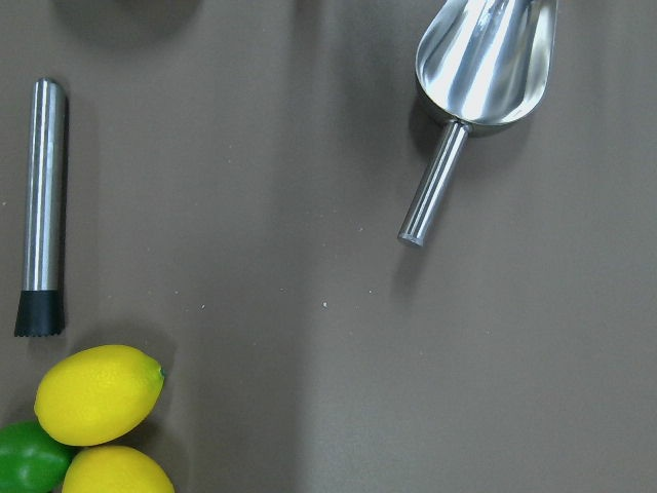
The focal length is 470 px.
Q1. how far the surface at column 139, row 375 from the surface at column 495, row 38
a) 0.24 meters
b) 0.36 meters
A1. b)

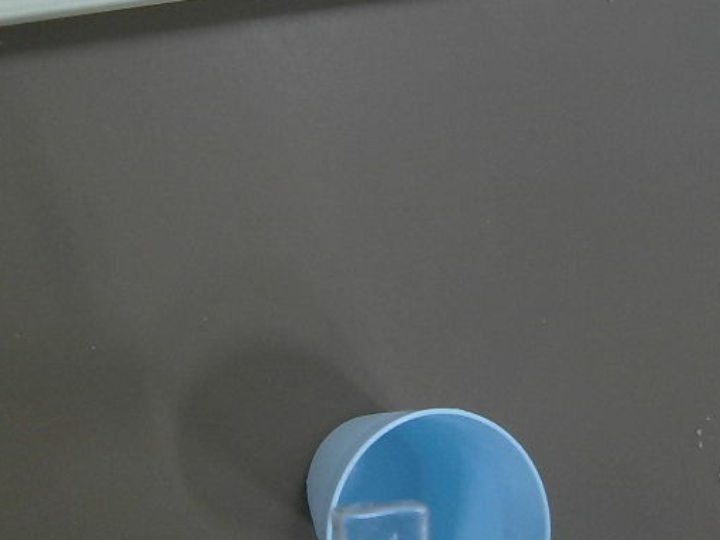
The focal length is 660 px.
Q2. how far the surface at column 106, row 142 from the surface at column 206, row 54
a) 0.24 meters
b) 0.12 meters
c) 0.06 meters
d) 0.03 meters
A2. c)

